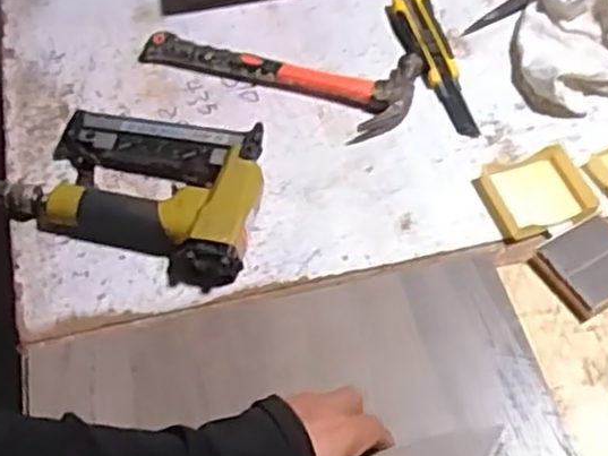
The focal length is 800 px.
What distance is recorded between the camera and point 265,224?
66.5 cm

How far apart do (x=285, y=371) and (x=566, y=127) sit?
1.120ft

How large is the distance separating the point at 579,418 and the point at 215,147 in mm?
353

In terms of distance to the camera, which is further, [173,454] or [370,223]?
[370,223]

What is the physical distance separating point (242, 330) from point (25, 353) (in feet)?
0.550

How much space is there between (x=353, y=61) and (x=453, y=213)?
19.8 centimetres

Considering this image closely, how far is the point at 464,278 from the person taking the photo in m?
0.637

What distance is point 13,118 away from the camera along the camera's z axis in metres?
0.727

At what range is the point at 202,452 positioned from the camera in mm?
457

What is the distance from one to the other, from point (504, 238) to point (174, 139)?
11.35 inches

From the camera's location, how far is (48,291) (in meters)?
0.635

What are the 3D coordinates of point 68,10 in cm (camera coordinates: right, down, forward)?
(-24.6, -22.7, 81.6)

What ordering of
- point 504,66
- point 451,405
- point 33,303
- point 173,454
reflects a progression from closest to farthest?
point 173,454 → point 451,405 → point 33,303 → point 504,66

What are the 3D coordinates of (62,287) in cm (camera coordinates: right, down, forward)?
(-19.4, 4.8, 63.8)

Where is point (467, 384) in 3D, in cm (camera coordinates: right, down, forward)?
(11.6, 11.1, 57.9)

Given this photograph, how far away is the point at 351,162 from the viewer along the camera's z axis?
0.703 meters

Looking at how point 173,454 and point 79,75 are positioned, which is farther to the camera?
point 79,75

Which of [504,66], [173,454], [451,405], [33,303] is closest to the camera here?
[173,454]

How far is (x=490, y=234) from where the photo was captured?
2.162ft

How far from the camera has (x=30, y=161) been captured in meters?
0.706

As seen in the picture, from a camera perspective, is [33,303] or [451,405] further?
[33,303]

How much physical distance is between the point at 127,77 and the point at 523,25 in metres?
0.394

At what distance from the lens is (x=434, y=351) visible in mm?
593
